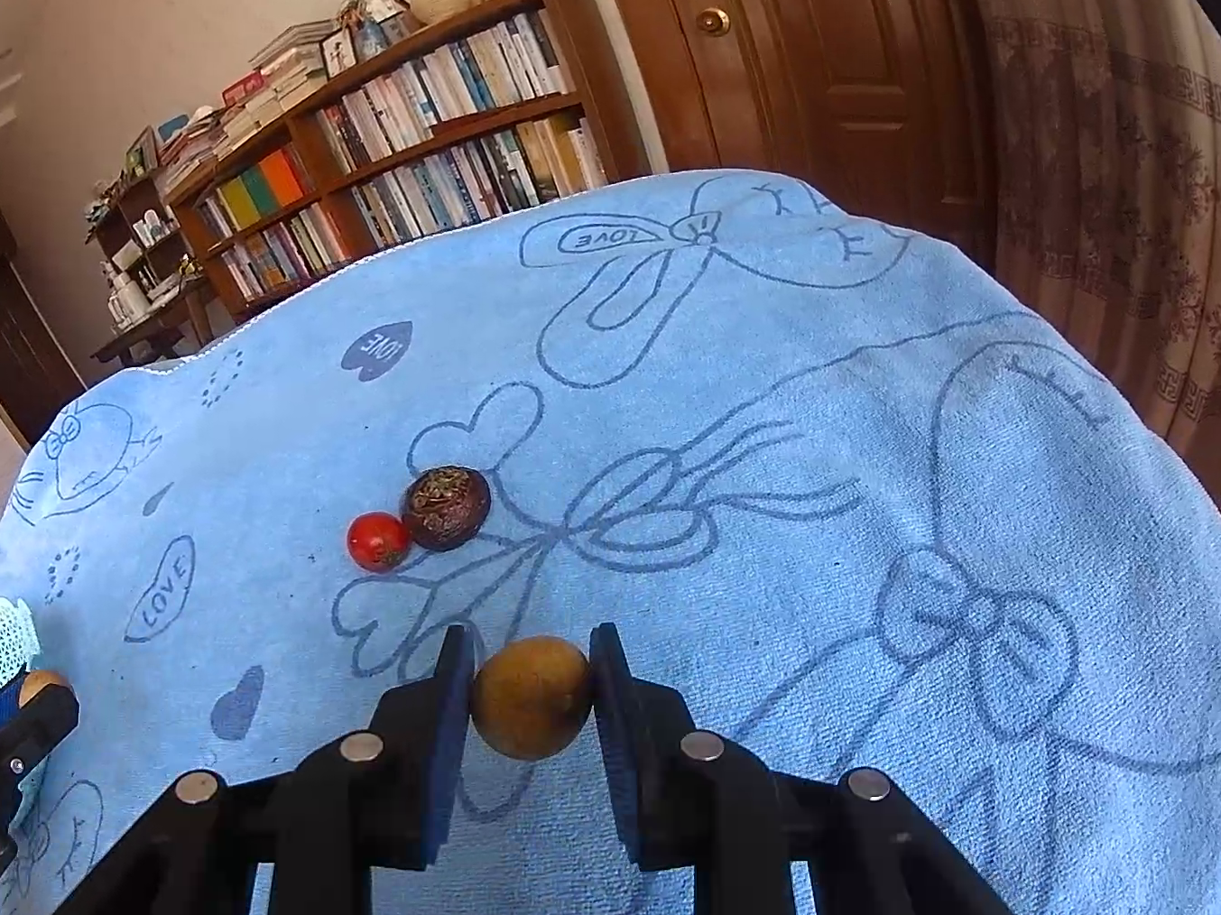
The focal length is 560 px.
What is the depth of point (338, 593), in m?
0.240
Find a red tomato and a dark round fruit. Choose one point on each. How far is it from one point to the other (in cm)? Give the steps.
Red tomato: at (377, 540), depth ≈ 22.9 cm
Dark round fruit: at (445, 506), depth ≈ 22.8 cm
Difference in the image plane ≈ 3.3 cm
Depth difference = 22.9 - 22.8 = 0.1 cm
Distance = √(difference in the image plane² + depth difference²) = √(3.3² + 0.1²) = 3.3 cm
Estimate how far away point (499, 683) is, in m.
0.114
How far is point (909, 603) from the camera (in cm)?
14.4
